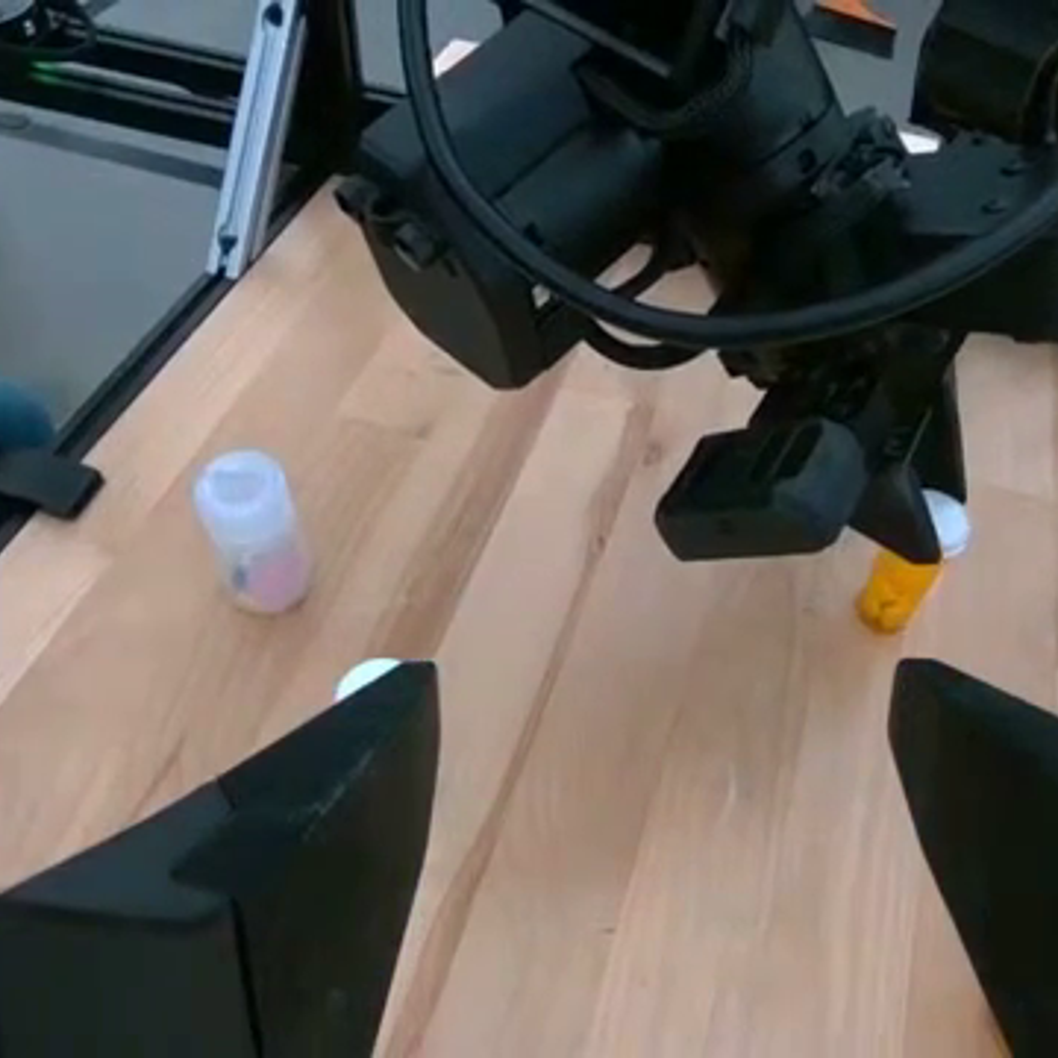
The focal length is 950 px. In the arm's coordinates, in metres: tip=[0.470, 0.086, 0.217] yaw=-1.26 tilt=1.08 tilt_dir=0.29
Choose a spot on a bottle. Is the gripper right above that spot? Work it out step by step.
Bottle: at (245, 501)
Where the gripper would land: below the image
Gap right in the image ≈ -0.119 m
Gap up in the image ≈ 0.167 m
Image right, in the arm's axes = (cos(yaw), sin(yaw)) = (cos(-1.26), sin(-1.26)) = (0.306, -0.952)
Image up, in the arm's axes = (-sin(yaw), cos(yaw)) = (0.952, 0.306)
Move = gap right × image right + gap up × image up = -0.119 × (0.306, -0.952) + 0.167 × (0.952, 0.306) = (0.123, 0.164) m
New position = tip + move = (0.470, 0.086) + (0.123, 0.164) = (0.593, 0.250) m
Length of the move = √(0.123² + 0.164²) = 0.205 m
Lined up (within 0.02 m)? 0.205 ≥ 0.02, so no
